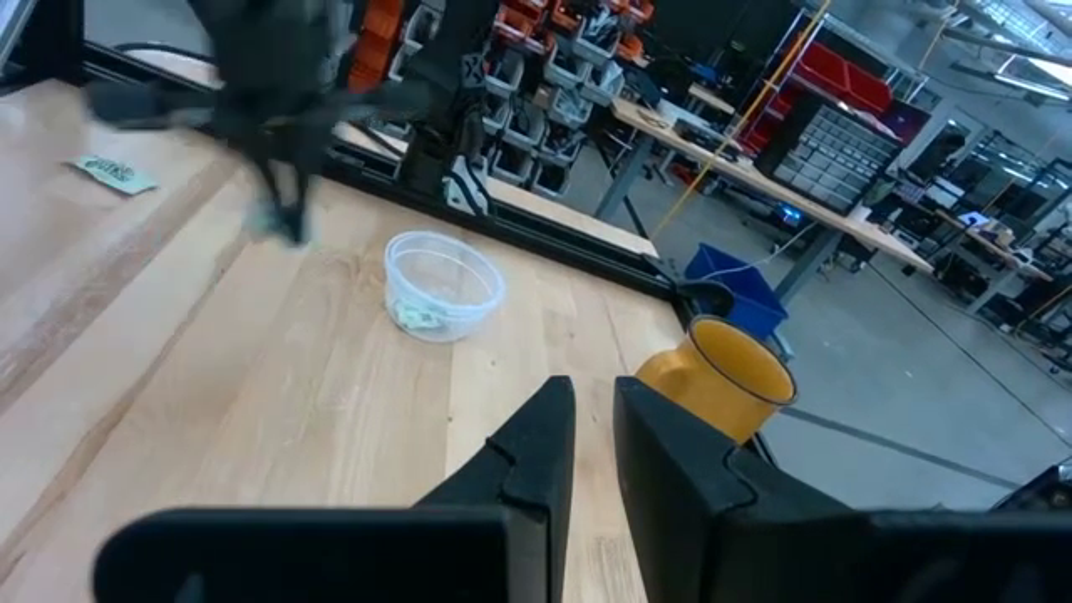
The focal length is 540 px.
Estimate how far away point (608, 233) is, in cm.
80.2
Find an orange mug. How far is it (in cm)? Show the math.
Location: (724, 377)
Opposite edges: (678, 346), (776, 411)
Size in the image = sqrt((776 - 678)^2 + (411 - 346)^2) = 118 px
Actual size: about 9.5 cm
Depth = focal length * actual size / size in the image = 540 * 9.5 / 118 = 43.5 cm
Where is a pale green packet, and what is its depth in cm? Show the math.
Location: (109, 173)
Opposite edges: (78, 158), (147, 188)
Size in the image = sqrt((147 - 78)^2 + (188 - 158)^2) = 75 px
Actual size: about 5.9 cm
Depth = focal length * actual size / size in the image = 540 * 5.9 / 75 = 42.5 cm
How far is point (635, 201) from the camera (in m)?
3.710
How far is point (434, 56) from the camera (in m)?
0.533
